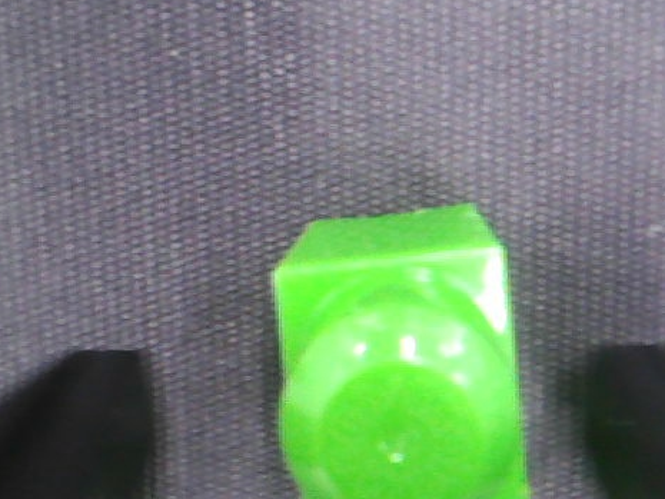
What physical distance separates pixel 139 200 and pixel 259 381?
0.048 metres

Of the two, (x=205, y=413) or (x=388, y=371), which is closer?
(x=388, y=371)

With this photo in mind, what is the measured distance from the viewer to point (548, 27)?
14.3 cm

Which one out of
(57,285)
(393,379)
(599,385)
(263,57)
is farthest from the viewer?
(57,285)

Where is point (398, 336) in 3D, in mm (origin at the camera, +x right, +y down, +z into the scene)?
(8, 10, 83)

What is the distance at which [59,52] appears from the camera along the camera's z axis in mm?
149

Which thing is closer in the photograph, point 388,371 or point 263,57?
point 388,371

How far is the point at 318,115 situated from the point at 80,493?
3.49 inches

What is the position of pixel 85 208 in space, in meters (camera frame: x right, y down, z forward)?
(-0.052, -0.009, 0.152)

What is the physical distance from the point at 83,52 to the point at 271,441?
9.4 centimetres

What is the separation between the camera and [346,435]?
8.5 centimetres

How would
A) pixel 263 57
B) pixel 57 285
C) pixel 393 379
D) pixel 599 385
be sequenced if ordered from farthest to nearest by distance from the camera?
1. pixel 57 285
2. pixel 263 57
3. pixel 599 385
4. pixel 393 379

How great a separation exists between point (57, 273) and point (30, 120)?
35 mm

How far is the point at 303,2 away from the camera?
132 mm

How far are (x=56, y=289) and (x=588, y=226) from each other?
119 millimetres

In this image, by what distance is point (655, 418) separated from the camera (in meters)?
0.088

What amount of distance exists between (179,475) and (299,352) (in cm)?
6.5

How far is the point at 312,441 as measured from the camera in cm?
8.6

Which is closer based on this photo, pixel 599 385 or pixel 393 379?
pixel 393 379

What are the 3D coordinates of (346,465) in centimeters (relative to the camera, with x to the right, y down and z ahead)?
(0.2, 2.5, 8.6)

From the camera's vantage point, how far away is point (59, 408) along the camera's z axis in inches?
3.76

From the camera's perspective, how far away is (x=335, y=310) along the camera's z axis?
91mm

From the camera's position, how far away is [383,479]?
8.6cm
